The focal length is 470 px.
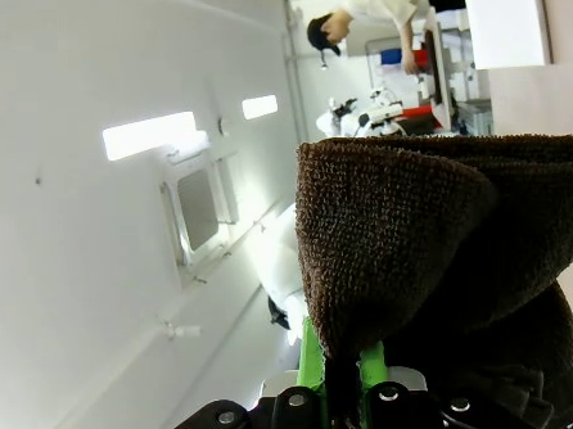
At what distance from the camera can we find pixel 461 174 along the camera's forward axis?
108mm

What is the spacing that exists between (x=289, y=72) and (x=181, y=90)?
286.0 cm

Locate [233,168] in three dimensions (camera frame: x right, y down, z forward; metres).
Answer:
(-0.465, -0.393, 4.039)

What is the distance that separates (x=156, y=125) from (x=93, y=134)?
0.67 meters

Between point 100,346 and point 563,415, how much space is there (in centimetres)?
238.4

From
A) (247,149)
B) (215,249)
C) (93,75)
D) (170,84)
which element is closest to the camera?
(93,75)

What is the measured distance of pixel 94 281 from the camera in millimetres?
2229

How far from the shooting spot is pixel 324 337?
121 mm

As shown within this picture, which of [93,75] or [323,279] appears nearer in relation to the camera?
[323,279]

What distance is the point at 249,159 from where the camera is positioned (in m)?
4.46

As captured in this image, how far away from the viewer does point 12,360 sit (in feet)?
5.36

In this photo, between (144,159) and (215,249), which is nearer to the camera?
(144,159)

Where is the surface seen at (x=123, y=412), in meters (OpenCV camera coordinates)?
(-0.876, 1.049, 2.241)

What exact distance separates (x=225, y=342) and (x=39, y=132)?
2.17m

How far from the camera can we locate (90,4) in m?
2.31

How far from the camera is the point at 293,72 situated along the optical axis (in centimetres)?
590.2

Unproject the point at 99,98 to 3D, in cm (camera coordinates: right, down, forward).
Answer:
(-103.9, -63.1, 239.5)

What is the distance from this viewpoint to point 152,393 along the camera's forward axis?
8.278 ft

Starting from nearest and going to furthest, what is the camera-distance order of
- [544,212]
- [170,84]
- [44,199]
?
[544,212] → [44,199] → [170,84]

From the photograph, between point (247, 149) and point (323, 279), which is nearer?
point (323, 279)

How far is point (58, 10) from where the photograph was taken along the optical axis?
2056 mm

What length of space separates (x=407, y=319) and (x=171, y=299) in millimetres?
2930

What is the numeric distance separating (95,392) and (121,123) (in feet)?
4.87
